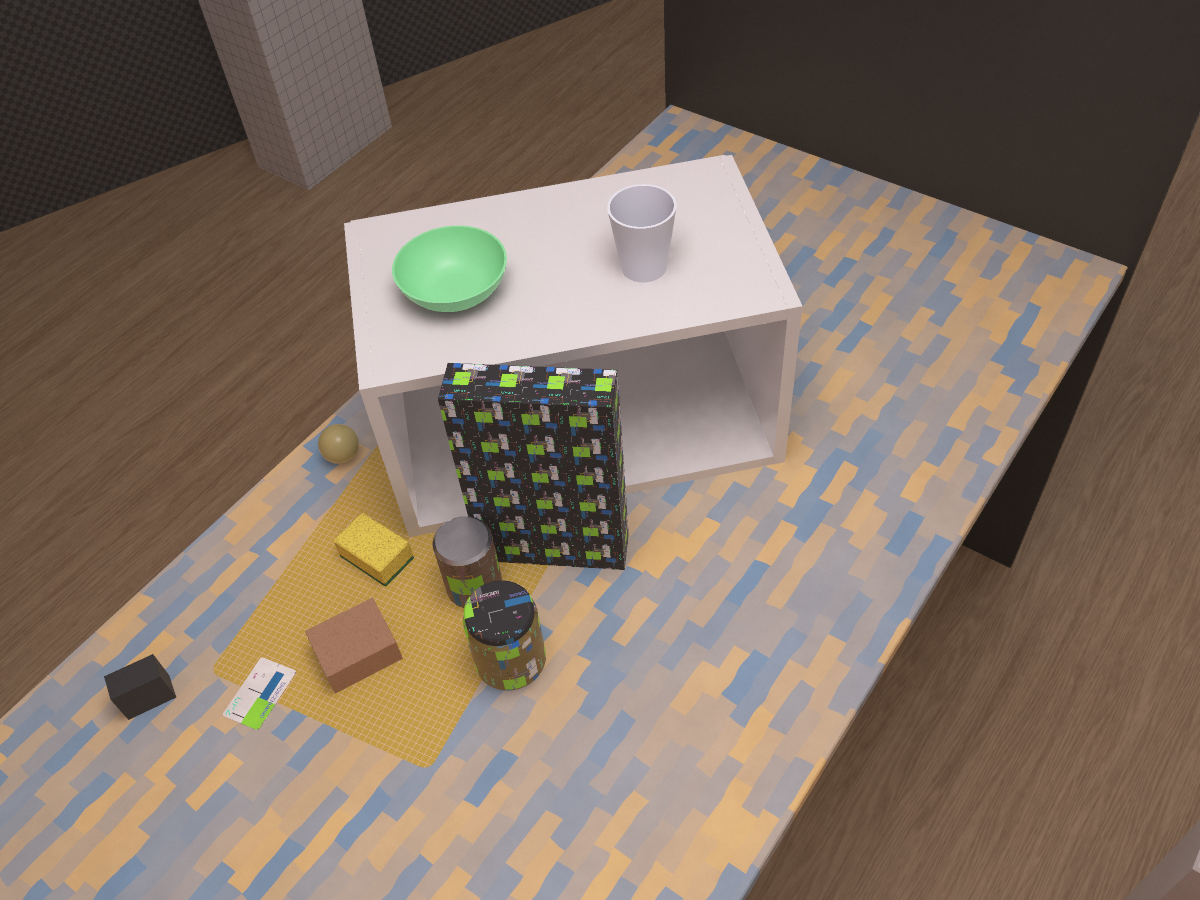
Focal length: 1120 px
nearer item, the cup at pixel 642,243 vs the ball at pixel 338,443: The cup.
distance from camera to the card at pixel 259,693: 1.38 meters.
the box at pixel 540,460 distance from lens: 1.30 meters.
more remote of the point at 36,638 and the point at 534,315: The point at 36,638.
